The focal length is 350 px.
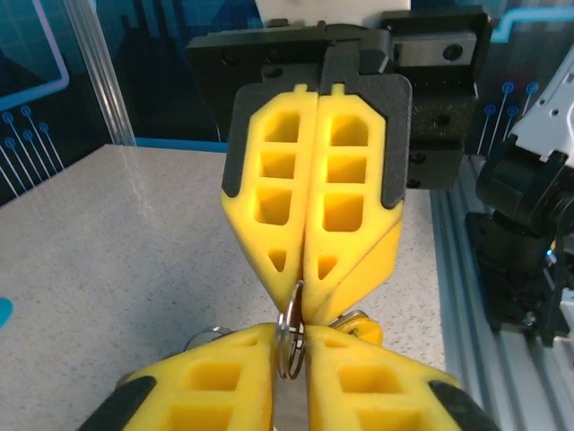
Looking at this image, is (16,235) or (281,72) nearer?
(281,72)

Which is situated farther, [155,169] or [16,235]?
[155,169]

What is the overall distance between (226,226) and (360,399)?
1.529 ft

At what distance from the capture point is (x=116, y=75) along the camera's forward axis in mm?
774

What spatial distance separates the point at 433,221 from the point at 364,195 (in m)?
0.450

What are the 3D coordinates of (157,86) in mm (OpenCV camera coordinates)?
(-285, -282, 764)

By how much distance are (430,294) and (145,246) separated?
14.68 inches

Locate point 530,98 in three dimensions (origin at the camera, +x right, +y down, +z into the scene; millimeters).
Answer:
(408, -195, 578)

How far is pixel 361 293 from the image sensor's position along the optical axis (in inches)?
3.89

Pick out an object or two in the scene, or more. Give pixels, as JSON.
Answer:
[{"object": "small silver split keyring", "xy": [280, 345]}]

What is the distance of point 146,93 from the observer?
2.568 ft

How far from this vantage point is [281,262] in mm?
92

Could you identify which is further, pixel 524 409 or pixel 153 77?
pixel 153 77

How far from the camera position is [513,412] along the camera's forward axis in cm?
28.1

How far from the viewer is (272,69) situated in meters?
0.115

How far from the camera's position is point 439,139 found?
13.4cm

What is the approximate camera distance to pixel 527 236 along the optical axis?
1.169ft

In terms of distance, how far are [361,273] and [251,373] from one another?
4.0cm
